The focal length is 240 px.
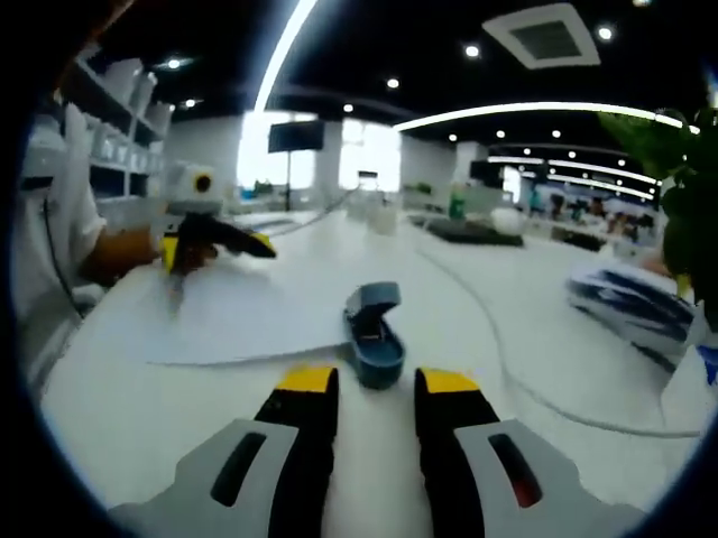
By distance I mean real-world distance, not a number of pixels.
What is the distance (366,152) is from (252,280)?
203.29 inches

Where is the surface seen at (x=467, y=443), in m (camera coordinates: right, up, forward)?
(0.027, -0.052, 0.049)

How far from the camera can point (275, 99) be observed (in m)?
3.639

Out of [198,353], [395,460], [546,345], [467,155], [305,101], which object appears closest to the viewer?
[395,460]

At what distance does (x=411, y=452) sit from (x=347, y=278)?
22.5cm

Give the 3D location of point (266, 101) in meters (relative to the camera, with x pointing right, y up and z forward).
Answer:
(-2.071, 3.148, 3.579)

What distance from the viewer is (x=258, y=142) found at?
3.790 metres

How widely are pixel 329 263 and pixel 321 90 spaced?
4322 mm

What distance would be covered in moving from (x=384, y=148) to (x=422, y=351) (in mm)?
5516

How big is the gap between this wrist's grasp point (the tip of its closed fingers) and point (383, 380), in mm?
16

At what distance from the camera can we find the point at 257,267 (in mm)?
315

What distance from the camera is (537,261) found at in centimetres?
41.2

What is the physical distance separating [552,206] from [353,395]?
451.4cm

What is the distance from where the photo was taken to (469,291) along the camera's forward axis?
10.23 inches

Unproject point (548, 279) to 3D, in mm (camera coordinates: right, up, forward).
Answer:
(283, -30, 306)

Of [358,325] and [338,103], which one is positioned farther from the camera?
[338,103]

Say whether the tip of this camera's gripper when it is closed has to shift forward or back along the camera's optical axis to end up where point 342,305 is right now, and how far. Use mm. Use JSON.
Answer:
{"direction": "forward", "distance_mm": 93}

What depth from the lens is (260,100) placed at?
315.7 cm

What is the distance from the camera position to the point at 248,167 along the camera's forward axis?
12.537 feet

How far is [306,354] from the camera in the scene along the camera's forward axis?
147 millimetres

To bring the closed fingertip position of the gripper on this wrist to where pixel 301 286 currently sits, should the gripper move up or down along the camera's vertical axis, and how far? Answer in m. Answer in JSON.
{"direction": "up", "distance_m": 0.027}

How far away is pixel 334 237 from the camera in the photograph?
55.0 centimetres

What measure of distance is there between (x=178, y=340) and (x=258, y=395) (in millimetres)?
94

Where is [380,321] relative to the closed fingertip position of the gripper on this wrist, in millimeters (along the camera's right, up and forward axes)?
(-6, 19, 14)

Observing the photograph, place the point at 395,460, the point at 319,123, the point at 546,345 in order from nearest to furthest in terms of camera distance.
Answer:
1. the point at 395,460
2. the point at 546,345
3. the point at 319,123

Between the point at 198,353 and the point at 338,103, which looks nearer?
the point at 198,353

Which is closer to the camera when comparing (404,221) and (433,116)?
(404,221)
